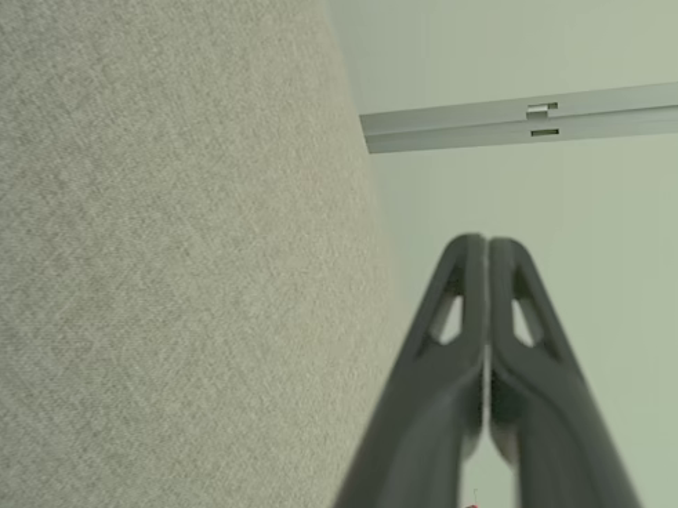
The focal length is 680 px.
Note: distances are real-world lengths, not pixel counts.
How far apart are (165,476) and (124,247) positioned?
0.079 metres

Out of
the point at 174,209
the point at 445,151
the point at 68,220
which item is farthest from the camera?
the point at 445,151

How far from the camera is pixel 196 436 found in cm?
25.2

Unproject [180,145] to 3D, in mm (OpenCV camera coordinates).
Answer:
(-54, -39, 246)

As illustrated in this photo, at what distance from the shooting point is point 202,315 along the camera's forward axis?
0.257 m

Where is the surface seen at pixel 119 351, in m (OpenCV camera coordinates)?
(-0.065, 0.029, 0.219)

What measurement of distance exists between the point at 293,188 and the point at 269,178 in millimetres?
23

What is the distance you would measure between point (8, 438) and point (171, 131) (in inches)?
4.26

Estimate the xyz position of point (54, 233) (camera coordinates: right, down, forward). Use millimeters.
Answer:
(-75, -6, 195)

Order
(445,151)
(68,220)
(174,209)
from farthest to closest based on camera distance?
(445,151) > (174,209) > (68,220)

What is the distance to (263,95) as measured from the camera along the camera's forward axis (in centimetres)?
30.1

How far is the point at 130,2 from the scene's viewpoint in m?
0.223

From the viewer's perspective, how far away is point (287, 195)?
0.321 meters

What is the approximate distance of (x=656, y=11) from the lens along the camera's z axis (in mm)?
630

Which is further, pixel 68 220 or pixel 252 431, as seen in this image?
pixel 252 431

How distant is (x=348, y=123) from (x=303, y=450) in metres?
0.190

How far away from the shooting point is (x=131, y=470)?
22.4 centimetres

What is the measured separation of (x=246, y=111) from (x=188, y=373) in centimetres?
10.9

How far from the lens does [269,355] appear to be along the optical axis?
30.2cm

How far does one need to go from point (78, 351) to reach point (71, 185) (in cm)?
4.7

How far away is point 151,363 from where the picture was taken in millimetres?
231
